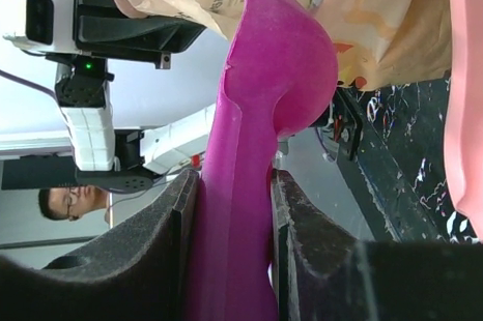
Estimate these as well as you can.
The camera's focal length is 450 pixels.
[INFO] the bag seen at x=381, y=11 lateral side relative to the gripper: Right.
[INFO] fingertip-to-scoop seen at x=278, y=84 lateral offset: 1.5 cm right.
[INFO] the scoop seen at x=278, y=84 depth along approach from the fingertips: 3.5 cm.
